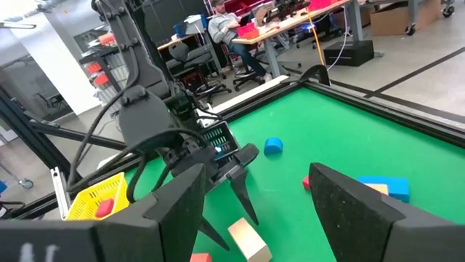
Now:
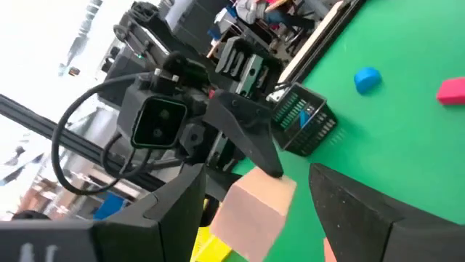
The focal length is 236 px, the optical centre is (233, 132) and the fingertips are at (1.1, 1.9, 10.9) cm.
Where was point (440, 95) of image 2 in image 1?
[305, 180]
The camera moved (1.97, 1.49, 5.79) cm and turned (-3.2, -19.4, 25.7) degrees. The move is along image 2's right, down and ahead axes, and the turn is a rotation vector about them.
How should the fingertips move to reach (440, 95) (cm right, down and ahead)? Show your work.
Match in image 1: (305, 180)
Lens distortion: small, but the parallax is too slight for a reliable depth
Depth ~ 25.2 cm
Right of the camera ~ 22.4 cm
Down from the camera ~ -4.0 cm
Offset = (right, down, depth) - fingertips = (22.4, -4.0, 25.2) - (1.1, 1.9, 10.9) = (21.3, -5.9, 14.3) cm
Between the fingers? no
